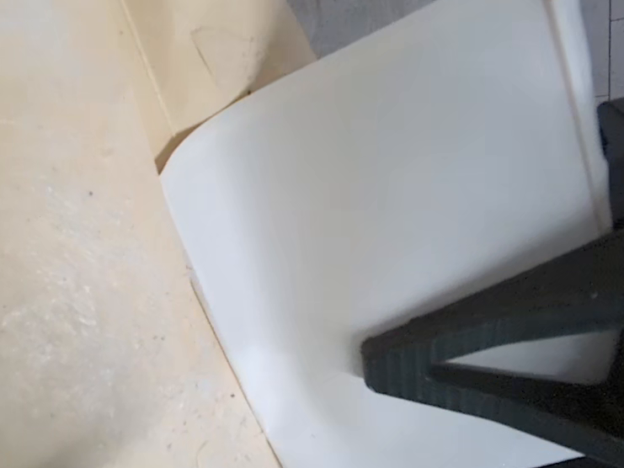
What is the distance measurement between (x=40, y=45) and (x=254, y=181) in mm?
61

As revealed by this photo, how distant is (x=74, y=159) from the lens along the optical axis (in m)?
0.106

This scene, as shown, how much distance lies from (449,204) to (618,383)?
0.202ft

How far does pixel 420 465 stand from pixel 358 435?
21 millimetres

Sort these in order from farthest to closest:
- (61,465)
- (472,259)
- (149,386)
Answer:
(472,259) → (149,386) → (61,465)

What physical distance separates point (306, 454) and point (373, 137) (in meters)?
0.097

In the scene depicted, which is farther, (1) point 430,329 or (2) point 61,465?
(1) point 430,329

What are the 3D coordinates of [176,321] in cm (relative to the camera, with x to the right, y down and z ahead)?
(-3.3, 2.0, 13.5)

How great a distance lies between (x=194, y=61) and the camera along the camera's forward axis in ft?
0.459

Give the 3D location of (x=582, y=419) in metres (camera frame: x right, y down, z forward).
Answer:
(0.062, 0.043, 0.165)

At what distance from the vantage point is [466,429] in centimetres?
18.3

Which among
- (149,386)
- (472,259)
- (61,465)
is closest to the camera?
(61,465)

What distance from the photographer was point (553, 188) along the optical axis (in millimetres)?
145

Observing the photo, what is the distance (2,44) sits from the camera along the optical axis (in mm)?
91

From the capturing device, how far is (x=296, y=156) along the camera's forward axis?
0.141 metres

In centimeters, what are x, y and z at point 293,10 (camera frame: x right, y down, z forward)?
(-0.8, -6.6, 18.9)

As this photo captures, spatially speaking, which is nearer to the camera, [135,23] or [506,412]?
[135,23]

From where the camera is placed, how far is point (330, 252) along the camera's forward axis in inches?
5.98

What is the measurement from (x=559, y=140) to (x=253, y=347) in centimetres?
8.3

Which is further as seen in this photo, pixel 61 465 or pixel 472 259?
pixel 472 259

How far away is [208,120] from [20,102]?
5.5 centimetres

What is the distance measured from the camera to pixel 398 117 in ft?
0.452

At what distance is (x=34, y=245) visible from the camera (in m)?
0.096
